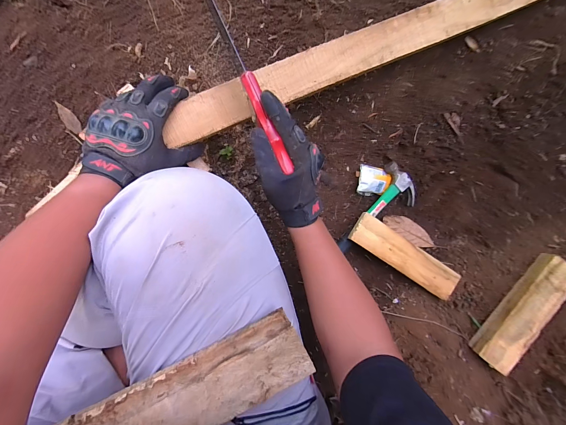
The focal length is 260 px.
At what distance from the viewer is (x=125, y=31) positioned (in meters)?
0.524

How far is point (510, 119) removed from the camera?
1.828ft

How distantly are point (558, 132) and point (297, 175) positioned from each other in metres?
0.619

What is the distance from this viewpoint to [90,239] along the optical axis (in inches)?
10.93

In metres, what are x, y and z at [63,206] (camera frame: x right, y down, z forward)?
(-0.232, -0.006, 0.279)

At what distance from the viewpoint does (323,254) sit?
39.6cm

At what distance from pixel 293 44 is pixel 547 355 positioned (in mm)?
775

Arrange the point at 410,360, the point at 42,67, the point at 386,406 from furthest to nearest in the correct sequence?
1. the point at 410,360
2. the point at 42,67
3. the point at 386,406

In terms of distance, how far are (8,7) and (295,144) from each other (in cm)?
58.9

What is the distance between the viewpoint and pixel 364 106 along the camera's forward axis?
52.1 centimetres

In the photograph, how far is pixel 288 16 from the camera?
1.585 feet

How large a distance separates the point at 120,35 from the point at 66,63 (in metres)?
0.116

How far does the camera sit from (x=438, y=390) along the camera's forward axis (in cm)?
52.5

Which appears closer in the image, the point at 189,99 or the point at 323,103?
the point at 189,99

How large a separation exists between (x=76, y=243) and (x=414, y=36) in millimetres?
571

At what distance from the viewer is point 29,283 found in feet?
0.726

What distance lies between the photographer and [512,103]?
55.0cm

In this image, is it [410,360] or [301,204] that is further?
[410,360]

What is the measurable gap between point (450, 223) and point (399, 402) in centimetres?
40.1

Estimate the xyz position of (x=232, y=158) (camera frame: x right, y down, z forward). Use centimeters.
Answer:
(-9.9, -10.4, 51.3)

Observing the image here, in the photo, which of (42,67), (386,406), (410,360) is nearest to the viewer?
(386,406)

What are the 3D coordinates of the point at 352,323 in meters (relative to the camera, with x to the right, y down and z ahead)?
(0.097, 0.155, 0.369)
